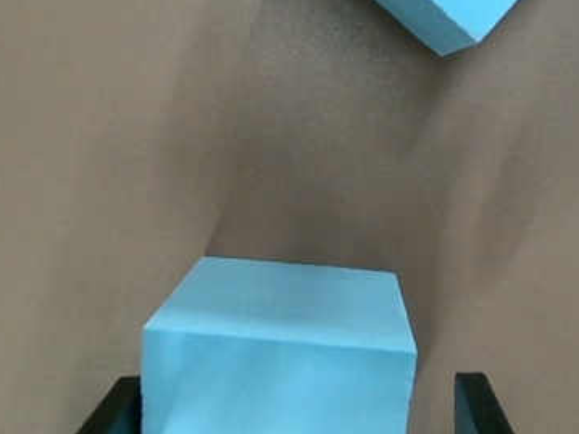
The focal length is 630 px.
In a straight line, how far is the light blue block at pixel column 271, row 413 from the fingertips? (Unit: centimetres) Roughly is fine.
3 cm.

